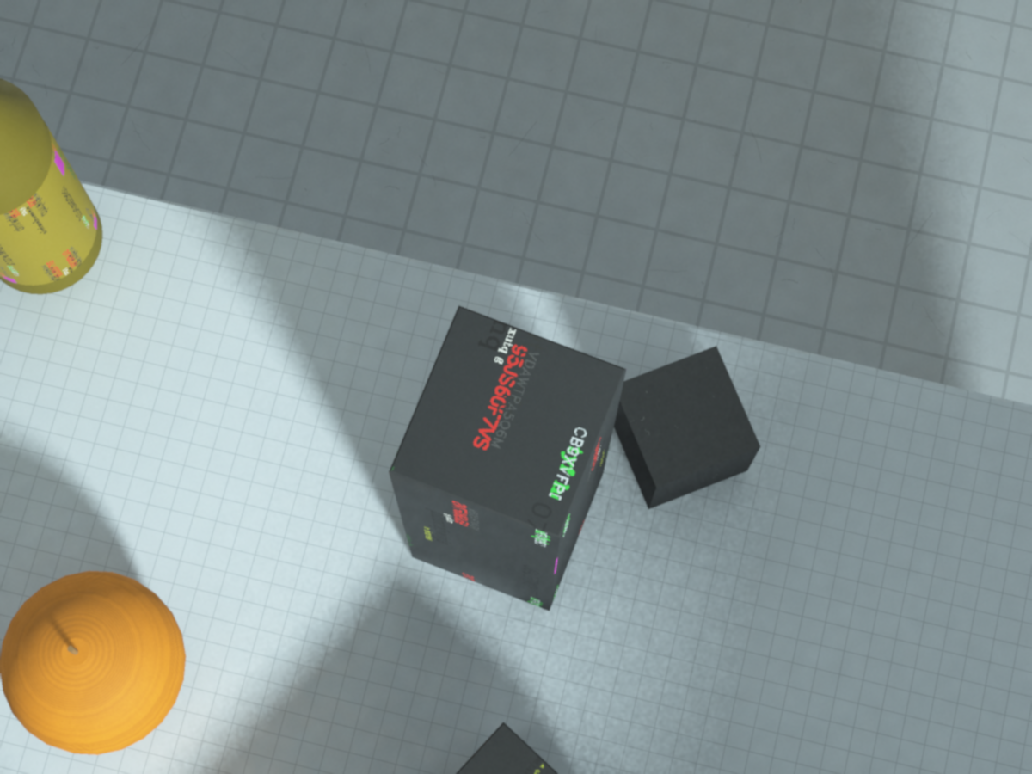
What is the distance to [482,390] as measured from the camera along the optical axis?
75.1cm

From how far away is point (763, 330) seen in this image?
1.655m

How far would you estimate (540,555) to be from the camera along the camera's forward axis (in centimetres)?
78.8

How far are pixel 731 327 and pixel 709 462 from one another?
2.557ft

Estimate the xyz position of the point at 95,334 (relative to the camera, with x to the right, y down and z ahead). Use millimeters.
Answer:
(-205, -25, 955)

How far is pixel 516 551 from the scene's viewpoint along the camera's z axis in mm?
801

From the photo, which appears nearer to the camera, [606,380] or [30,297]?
[606,380]

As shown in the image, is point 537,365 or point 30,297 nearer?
point 537,365

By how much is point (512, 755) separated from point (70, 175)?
0.331 m

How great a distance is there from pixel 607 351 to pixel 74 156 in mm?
872

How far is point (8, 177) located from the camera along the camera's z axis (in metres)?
0.831

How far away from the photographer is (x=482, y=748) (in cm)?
83.9

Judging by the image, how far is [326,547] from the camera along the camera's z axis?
928mm

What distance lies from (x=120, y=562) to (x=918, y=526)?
37.9 centimetres

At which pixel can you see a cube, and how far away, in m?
[684,427], 0.891 m

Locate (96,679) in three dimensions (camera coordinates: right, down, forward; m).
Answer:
(-0.180, 0.126, 0.839)

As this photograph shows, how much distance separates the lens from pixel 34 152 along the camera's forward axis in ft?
2.748

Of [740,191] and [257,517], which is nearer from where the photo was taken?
[257,517]
